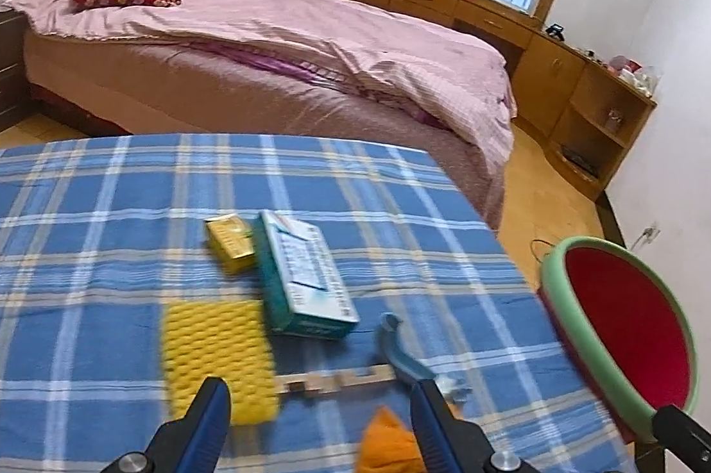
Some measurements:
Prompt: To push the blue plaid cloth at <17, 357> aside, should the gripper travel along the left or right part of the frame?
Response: left

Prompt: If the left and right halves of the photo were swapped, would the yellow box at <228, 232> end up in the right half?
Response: yes

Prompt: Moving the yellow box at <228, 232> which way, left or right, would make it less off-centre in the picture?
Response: right

